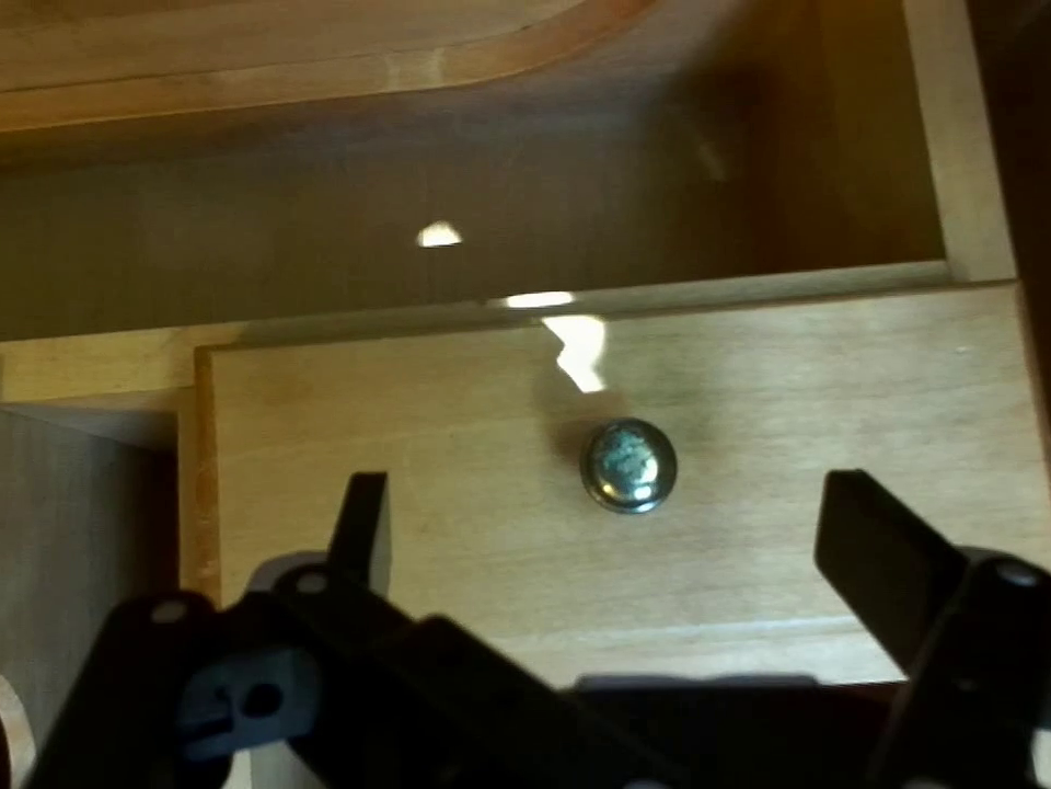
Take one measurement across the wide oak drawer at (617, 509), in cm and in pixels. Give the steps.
Real size ≈ 20.1 cm
Edge pixels: (219, 543), (1050, 473)
Apparent size = √((1050 - 219)² + (543 - 473)²) = 834 px
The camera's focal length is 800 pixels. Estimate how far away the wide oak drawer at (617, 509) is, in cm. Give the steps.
Distance from the camera = focal length × real size / apparent size = 800 × 20.1 / 834 = 19.3 cm
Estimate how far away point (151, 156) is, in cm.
38.9
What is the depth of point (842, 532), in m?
0.153
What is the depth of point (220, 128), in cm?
37.2
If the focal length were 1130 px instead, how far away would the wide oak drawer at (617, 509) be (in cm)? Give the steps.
Distance from the camera = focal length × real size / apparent size = 1130 × 20.1 / 834 = 27.2 cm
